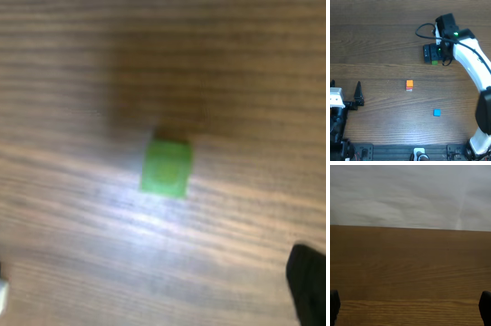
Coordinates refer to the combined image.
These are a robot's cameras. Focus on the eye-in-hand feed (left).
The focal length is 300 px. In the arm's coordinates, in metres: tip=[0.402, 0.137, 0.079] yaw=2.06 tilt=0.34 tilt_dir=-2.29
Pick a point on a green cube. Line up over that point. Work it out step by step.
Green cube: pixel (167, 168)
Where the gripper would land: (157, 199)
Offset right in the picture ~ 0.005 m
Offset up in the picture ~ 0.018 m
Picture right, in the arm's axes = (cos(yaw), sin(yaw)) = (cos(2.06), sin(2.06)) = (-0.470, 0.883)
Picture up, in the arm's axes = (-sin(yaw), cos(yaw)) = (-0.883, -0.470)
Move = offset right * picture right + offset up * picture up = 0.005 * (-0.470, 0.883) + 0.018 * (-0.883, -0.470) = (-0.018, -0.004) m
Target = tip + move = (0.402, 0.137) + (-0.018, -0.004) = (0.384, 0.133) m
Length of the move = sqrt((-0.018)**2 + (-0.004)**2) = 0.018 m
Lined up to begin with (within 0.02 m)? 0.018 < 0.02, so yes
